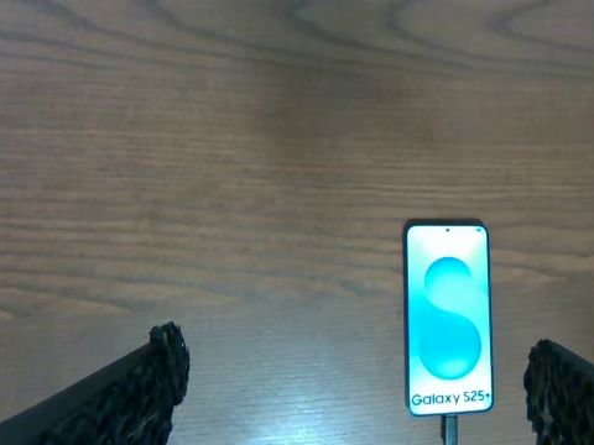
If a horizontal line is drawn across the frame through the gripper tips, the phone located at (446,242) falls above it.
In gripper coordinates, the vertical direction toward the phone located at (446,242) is down.
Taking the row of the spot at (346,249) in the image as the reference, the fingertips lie below it.
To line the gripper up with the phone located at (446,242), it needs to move 0.076 m right.
